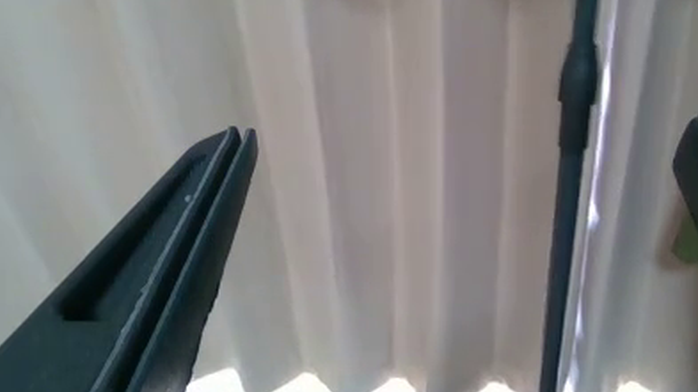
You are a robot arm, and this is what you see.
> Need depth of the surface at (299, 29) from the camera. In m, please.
0.771 m
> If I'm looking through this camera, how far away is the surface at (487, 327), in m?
1.052 m
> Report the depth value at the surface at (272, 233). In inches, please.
39.5 in
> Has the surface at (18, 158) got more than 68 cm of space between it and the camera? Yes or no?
yes
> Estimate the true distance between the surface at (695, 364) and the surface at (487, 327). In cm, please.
37.2 cm
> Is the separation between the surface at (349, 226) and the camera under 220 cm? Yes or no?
yes
